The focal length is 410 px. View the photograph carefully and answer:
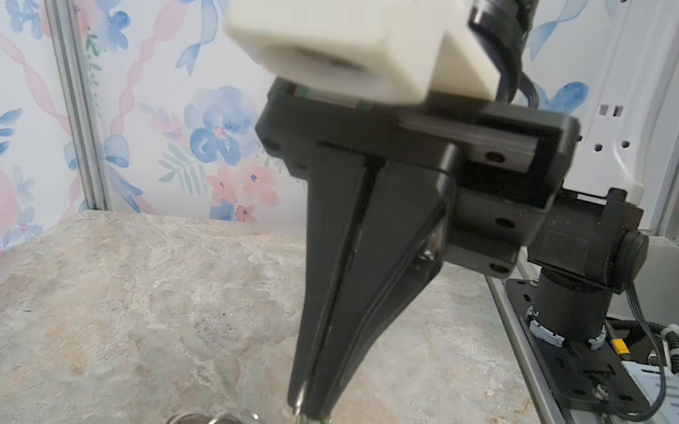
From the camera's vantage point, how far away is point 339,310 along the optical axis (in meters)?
0.13

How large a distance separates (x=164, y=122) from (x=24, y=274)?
348mm

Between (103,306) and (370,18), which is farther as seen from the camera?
(103,306)

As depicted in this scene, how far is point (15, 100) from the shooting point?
0.63 meters

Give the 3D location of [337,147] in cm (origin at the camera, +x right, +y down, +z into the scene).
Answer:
(-0.2, -2.0, 13.8)

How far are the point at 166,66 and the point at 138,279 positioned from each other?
0.39 metres

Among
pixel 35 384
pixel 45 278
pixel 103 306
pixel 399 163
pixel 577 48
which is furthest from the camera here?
pixel 577 48

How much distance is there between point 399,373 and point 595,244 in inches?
7.93

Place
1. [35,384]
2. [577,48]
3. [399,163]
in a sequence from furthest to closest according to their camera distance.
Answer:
[577,48] > [35,384] > [399,163]

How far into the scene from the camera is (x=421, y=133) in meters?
0.13

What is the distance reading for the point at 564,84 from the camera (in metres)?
0.67

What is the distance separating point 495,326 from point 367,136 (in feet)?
1.31

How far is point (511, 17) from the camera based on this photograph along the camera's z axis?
0.17m

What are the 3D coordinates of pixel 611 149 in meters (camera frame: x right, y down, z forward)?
(0.228, -0.049, 0.376)

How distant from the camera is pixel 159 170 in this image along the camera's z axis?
79.2 centimetres

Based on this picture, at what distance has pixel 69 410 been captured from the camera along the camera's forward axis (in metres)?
0.33

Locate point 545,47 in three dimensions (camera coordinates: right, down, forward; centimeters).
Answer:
(30.4, -22.8, 66.0)

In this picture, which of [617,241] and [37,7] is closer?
[617,241]

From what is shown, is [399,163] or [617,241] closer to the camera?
[399,163]

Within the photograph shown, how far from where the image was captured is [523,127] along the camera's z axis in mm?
129

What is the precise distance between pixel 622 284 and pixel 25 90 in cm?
86.0

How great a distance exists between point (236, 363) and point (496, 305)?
1.040 ft

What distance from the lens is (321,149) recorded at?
0.450 feet
